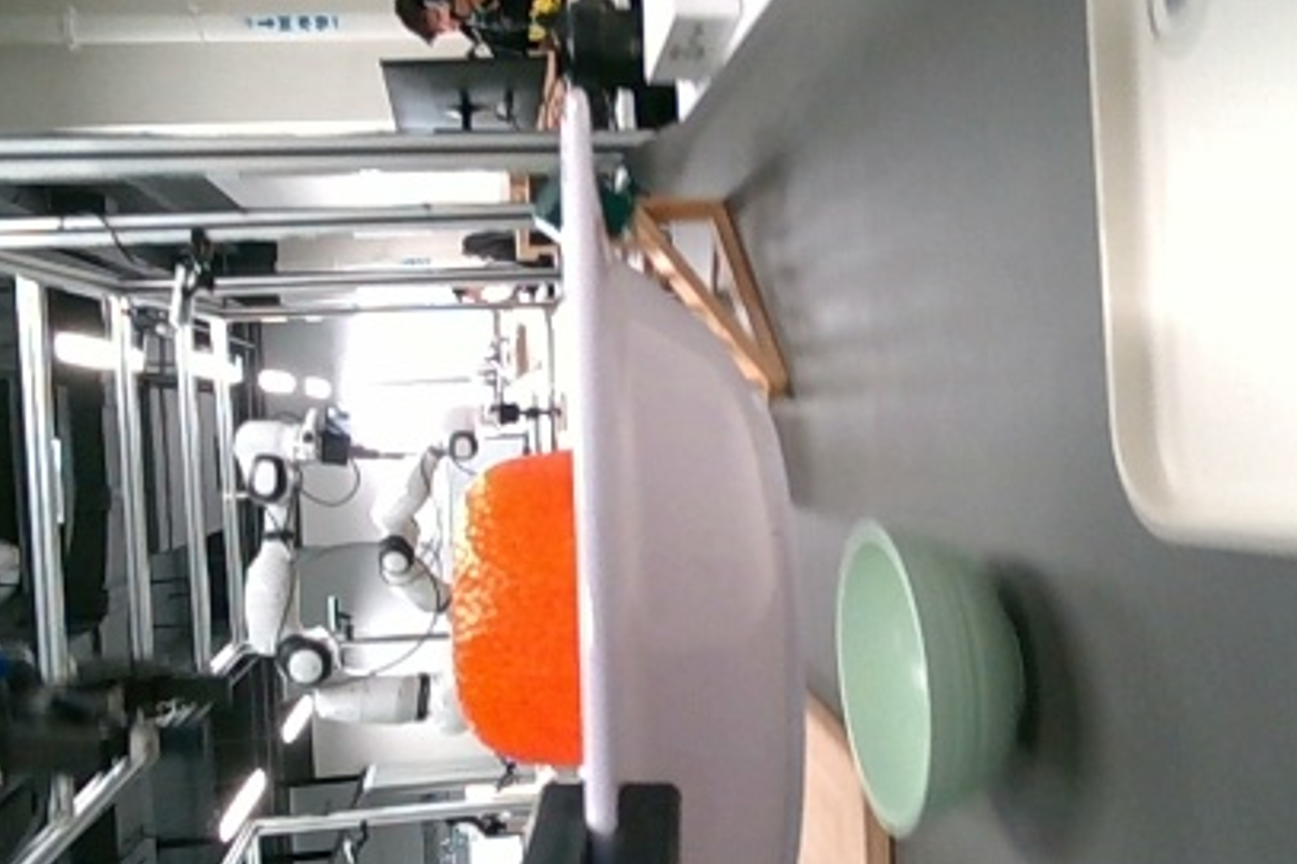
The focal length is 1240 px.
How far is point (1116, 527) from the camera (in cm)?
44.6
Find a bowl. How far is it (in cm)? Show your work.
Location: (928, 655)
Edge pixels: (917, 537), (945, 807)
Apparent span = √((945 − 917)² + (807 − 537)²) = 271 px
True span ≈ 11.6 cm
Distance = focal length × true span / apparent span = 1240 × 11.6 / 271 = 53.1 cm
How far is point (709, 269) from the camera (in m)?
1.183
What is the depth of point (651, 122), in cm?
147.0
